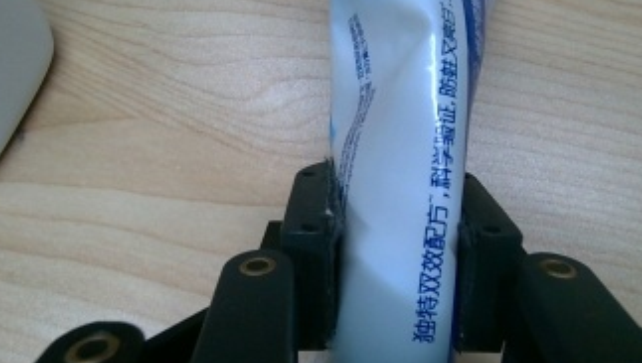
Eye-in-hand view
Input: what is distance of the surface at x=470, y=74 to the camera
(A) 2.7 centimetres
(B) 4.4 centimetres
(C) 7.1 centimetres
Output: C
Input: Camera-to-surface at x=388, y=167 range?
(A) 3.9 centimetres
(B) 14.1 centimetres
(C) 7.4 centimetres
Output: C
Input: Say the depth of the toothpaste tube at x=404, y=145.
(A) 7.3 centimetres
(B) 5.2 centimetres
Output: A
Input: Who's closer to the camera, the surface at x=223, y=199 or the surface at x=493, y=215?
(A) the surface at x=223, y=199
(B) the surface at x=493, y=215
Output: B
